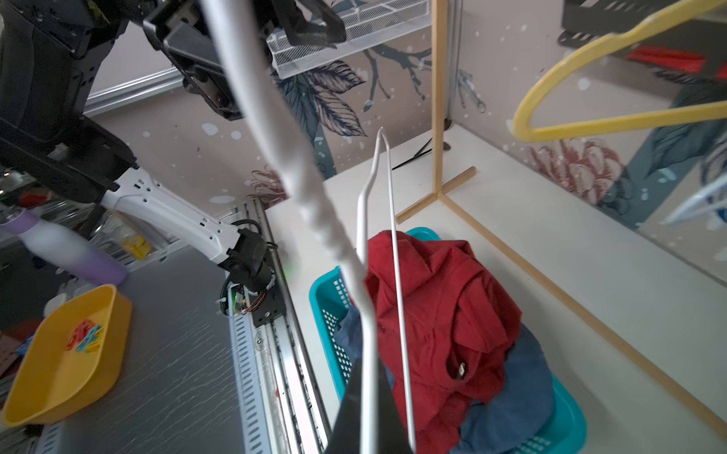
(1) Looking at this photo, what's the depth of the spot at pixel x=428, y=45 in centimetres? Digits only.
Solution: 78.8
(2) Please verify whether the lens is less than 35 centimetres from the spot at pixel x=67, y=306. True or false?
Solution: false
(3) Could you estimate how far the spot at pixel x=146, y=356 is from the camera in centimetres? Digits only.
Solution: 55.2
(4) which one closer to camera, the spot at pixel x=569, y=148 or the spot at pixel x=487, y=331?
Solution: spot at pixel x=487, y=331
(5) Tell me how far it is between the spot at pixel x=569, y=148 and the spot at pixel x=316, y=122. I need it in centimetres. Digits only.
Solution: 68.1
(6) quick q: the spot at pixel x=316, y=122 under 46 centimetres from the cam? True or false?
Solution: false
